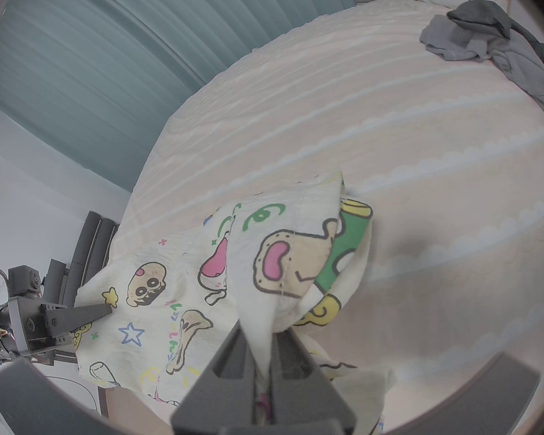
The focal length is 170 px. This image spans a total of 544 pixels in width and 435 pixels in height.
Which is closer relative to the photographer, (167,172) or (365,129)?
(365,129)

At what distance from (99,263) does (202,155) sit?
1909 millimetres

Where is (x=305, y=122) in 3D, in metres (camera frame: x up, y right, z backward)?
(0.141, 0.052, -0.238)

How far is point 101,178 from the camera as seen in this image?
146.1 cm

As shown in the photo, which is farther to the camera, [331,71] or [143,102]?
[143,102]

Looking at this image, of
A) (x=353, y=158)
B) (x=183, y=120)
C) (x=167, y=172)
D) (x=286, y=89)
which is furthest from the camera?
(x=183, y=120)

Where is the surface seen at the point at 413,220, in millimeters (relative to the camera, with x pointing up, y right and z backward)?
(-2, 118, -122)

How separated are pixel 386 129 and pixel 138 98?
1.71 metres

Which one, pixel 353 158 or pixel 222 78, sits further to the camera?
pixel 222 78

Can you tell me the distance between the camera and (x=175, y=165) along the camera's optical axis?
44.9cm

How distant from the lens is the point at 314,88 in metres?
0.27

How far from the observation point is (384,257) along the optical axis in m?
0.12

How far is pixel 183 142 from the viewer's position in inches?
20.20

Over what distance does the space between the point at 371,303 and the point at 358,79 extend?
32.0 centimetres

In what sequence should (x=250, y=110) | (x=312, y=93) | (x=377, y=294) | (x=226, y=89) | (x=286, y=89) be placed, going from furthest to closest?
(x=226, y=89) → (x=250, y=110) → (x=286, y=89) → (x=312, y=93) → (x=377, y=294)

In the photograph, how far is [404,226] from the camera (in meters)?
0.12

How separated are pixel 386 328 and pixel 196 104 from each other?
39.28 inches

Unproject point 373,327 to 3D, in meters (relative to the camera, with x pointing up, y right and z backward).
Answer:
(-0.079, 0.076, -0.103)

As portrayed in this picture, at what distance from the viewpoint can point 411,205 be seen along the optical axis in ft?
0.42

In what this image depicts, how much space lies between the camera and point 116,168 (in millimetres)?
1475

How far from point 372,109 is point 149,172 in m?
0.79

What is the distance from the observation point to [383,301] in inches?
4.30

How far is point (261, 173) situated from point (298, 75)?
28.2 cm
